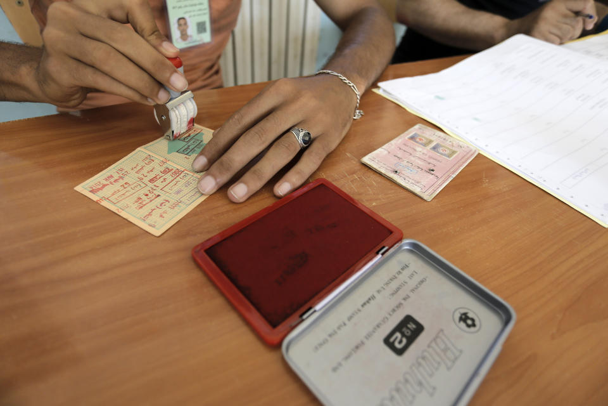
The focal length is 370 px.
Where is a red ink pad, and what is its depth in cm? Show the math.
Pixel: (292, 255)
Edge pixels: (222, 291), (376, 215)
Size in the image = √((376 - 222)² + (291 - 215)²) = 172 px
Actual size ≈ 11.0 cm
Distance from the camera = focal length × actual size / size in the image = 370 × 11.0 / 172 = 23.7 cm
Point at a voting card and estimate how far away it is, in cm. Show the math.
Pixel: (152, 183)
Edge pixels: (104, 207), (212, 133)
Size in the image = √((212 - 104)² + (207 - 133)²) = 131 px
Actual size ≈ 10.0 cm
Distance from the camera = focal length × actual size / size in the image = 370 × 10.0 / 131 = 28.2 cm
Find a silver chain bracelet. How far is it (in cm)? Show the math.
Pixel: (352, 87)
Edge pixels: (327, 69), (363, 113)
Size in the image = √((363 - 327)² + (113 - 69)²) = 57 px
Actual size ≈ 5.9 cm
Distance from the camera = focal length × actual size / size in the image = 370 × 5.9 / 57 = 38.3 cm
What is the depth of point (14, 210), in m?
0.259
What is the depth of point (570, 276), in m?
0.246
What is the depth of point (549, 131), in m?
0.355
